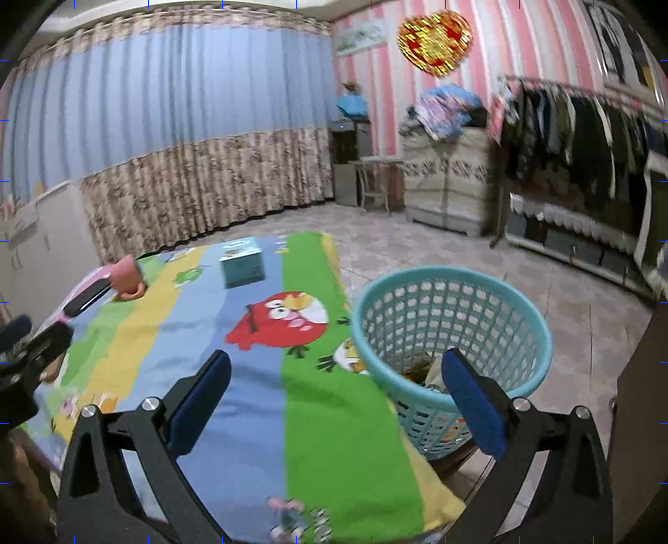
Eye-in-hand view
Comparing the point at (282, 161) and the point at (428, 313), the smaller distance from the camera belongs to the point at (428, 313).
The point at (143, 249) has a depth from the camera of 193 cm.
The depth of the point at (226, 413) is 19 cm.
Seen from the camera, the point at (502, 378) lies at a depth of 30 cm.
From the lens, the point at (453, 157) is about 168 cm away.
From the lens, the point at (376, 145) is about 269 cm away.
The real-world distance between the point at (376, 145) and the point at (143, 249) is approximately 274 cm.
